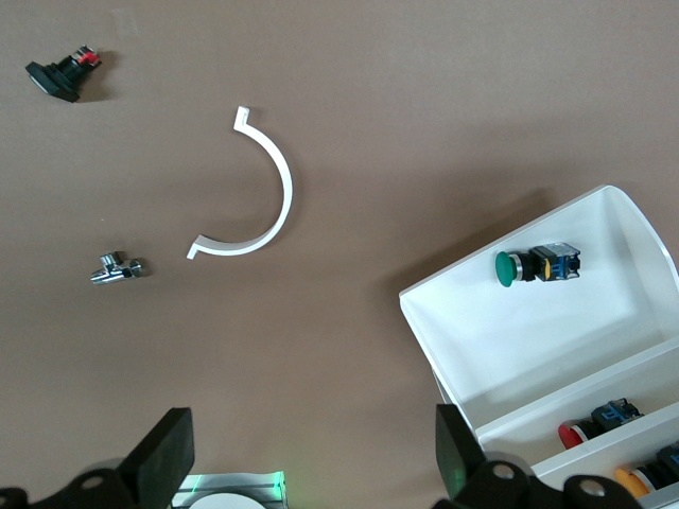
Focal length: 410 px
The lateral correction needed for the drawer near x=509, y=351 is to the right.
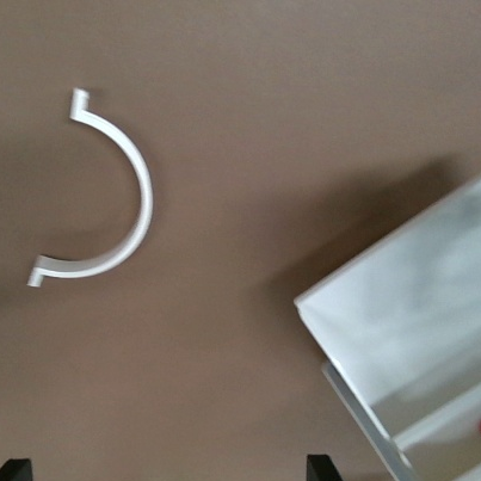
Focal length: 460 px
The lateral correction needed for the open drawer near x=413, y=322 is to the right.
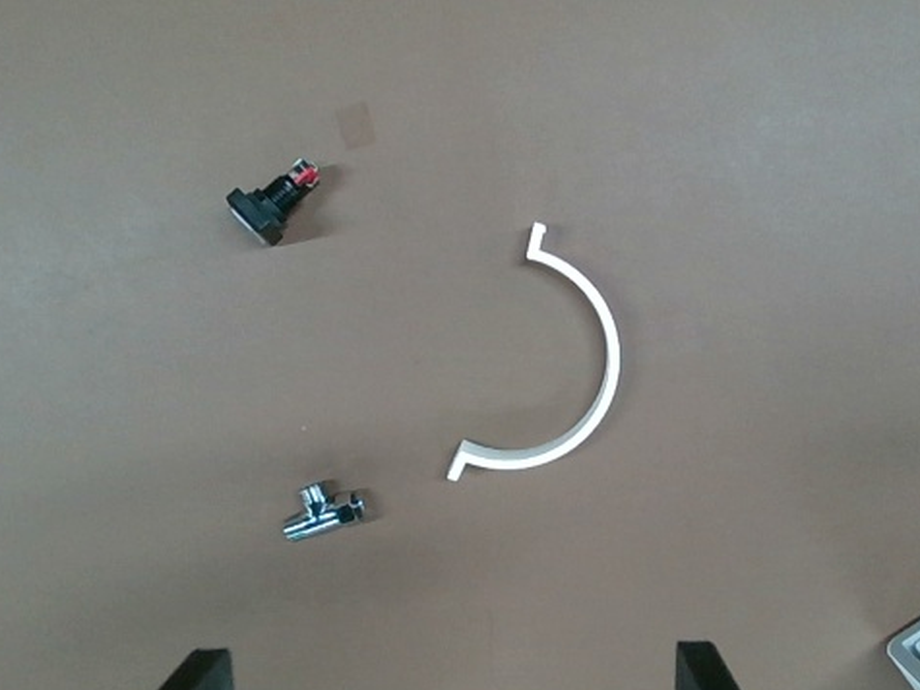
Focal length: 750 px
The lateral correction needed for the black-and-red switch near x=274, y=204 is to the left.
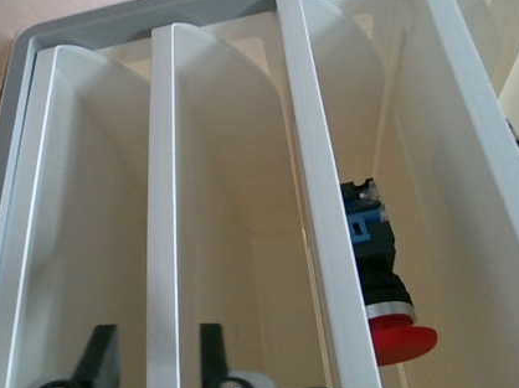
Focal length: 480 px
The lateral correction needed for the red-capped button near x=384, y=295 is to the right.
